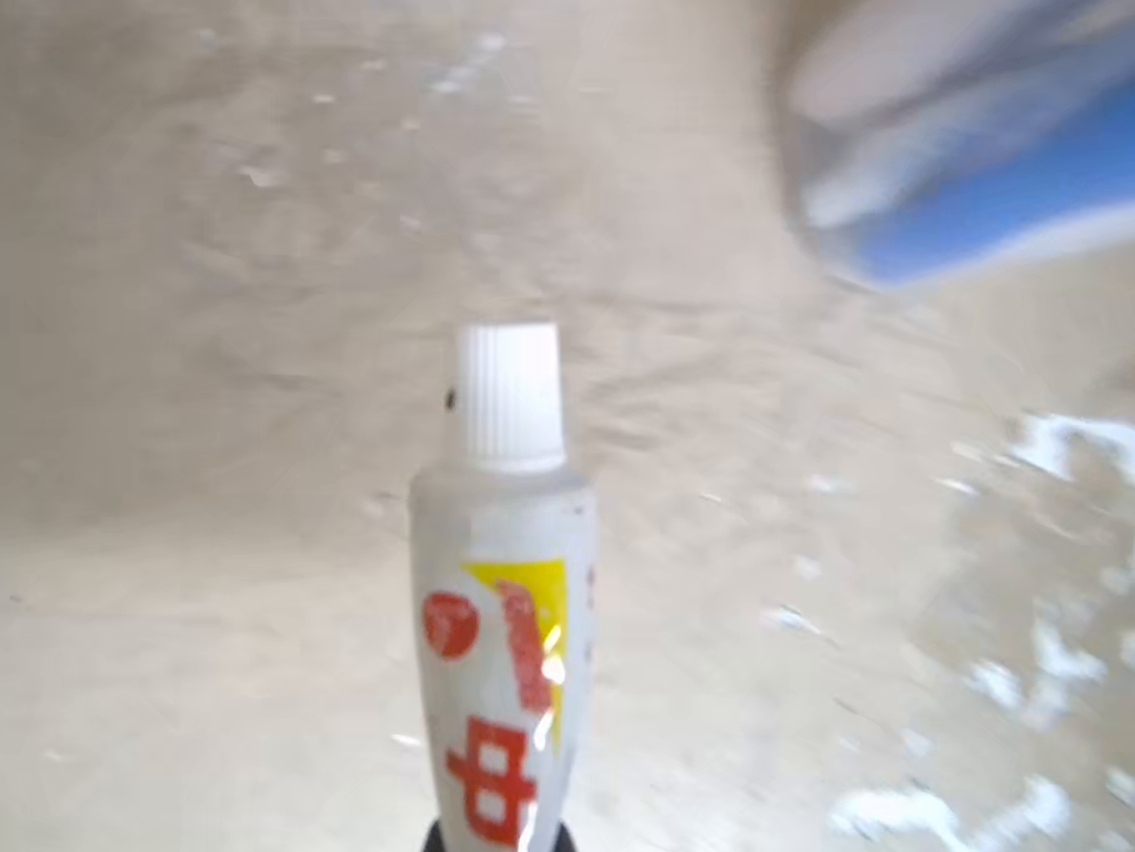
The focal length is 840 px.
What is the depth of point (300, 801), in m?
0.183
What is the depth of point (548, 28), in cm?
20.6
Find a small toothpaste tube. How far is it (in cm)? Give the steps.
Position in the image: (495, 725)
Edge pixels: (428, 739), (579, 734)
Size in the image = √((579 - 428)² + (739 - 734)²) = 151 px
Real size ≈ 1.4 cm
Depth = focal length × real size / size in the image = 840 × 1.4 / 151 = 7.8 cm
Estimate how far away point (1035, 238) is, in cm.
17.0
